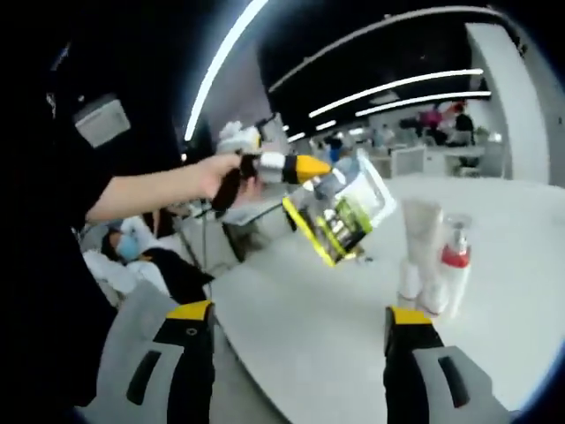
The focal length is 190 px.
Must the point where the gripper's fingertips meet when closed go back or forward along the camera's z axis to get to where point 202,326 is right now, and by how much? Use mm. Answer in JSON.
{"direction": "back", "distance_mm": 51}

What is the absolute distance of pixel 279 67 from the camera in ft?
8.467

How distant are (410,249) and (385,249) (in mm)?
243

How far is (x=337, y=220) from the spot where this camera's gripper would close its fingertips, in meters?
0.135

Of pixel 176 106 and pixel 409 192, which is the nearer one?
pixel 409 192

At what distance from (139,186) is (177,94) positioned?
3212mm

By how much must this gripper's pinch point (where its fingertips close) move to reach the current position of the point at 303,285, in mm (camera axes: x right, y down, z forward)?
(8, 92, 283)

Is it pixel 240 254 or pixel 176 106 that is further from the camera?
pixel 176 106

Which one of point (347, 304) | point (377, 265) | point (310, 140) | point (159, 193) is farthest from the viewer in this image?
point (310, 140)

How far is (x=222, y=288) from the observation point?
1.641 ft

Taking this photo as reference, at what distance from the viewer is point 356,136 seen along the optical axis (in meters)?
3.879

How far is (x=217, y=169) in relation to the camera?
265mm

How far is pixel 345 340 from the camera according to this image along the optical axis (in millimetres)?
239

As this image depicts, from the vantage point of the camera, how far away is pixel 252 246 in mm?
2056

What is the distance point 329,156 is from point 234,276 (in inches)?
118.02

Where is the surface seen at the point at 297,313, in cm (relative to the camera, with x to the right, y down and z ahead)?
(0.7, 17.7, 33.2)

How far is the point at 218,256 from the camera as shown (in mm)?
1762

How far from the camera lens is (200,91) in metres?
2.015

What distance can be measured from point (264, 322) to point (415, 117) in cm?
434.7

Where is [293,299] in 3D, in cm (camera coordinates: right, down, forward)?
(-0.2, 16.6, 37.7)

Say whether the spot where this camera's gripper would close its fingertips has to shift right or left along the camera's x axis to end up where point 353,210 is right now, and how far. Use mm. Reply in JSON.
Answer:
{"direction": "right", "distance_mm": 68}

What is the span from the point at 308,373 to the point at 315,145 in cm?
450.4

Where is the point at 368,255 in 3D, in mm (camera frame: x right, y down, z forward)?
(182, 85, 432)

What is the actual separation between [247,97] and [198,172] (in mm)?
533

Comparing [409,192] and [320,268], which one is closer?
[320,268]

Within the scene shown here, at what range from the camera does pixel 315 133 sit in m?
4.325

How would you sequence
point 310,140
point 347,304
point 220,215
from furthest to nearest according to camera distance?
1. point 310,140
2. point 220,215
3. point 347,304
